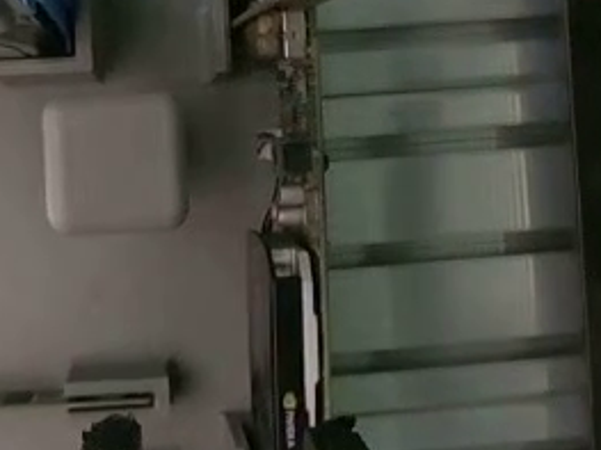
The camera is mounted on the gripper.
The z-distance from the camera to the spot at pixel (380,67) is 13 inches.
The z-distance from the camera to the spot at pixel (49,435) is 13 inches.
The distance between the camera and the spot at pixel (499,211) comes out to 14 inches.
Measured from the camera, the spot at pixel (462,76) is 13 inches away.
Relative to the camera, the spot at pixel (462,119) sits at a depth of 13 inches.
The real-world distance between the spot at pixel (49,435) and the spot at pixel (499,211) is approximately 7 inches.
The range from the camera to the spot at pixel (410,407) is 14 inches.
